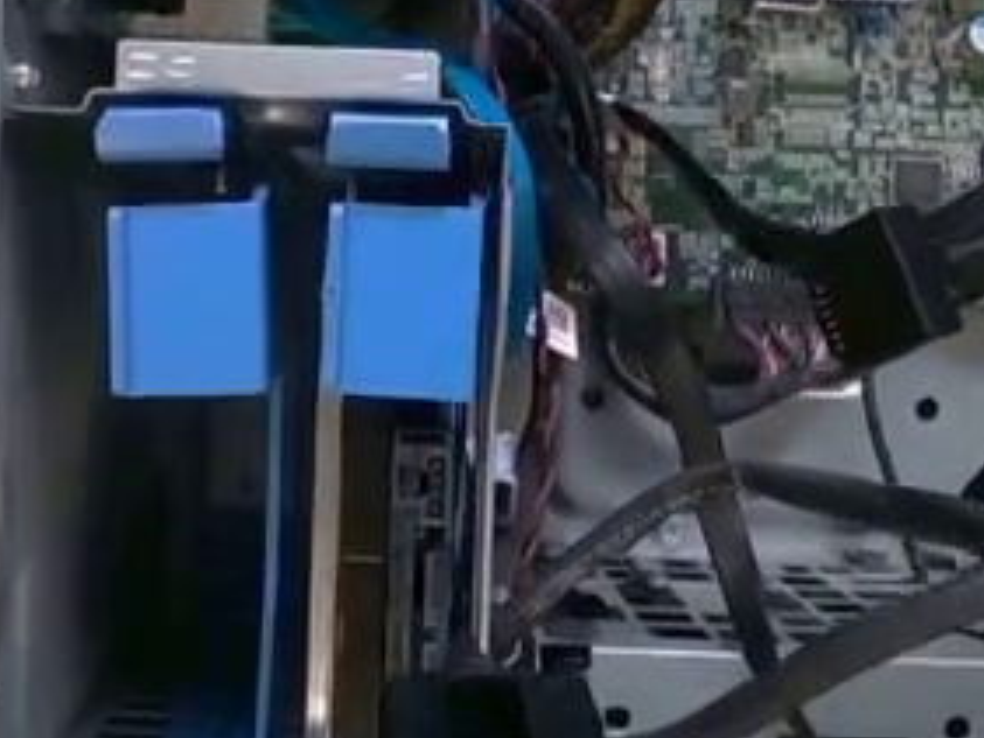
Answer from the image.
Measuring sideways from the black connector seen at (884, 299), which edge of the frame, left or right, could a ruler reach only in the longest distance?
left
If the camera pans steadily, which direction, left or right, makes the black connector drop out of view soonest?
left
